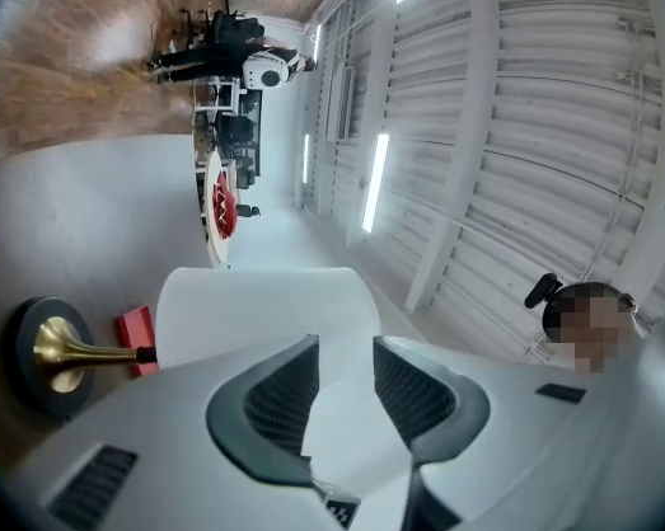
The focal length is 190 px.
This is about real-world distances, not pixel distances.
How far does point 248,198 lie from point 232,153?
4.804 feet

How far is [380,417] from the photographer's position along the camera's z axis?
5.176ft

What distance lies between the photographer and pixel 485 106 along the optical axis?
1.12 metres

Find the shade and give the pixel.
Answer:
(262, 306)

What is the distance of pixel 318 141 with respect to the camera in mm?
4570

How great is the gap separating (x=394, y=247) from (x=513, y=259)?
1.81 meters

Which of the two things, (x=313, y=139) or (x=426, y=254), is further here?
(x=313, y=139)

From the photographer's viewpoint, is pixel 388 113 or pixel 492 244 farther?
pixel 388 113

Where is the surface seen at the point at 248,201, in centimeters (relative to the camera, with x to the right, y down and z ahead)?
(-263.9, -194.0, 557.7)

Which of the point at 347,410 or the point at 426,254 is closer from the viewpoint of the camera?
the point at 347,410

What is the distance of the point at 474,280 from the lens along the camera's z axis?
6.146 feet

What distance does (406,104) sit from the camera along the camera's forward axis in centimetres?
210.9

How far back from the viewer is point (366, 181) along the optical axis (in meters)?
2.58

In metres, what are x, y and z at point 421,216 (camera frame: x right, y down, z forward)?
(1.218, -0.654, 2.417)

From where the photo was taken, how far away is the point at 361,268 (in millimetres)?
3337

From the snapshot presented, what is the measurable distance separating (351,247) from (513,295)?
2.89 m

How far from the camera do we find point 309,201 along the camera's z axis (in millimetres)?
5698

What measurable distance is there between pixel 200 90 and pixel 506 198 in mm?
6010
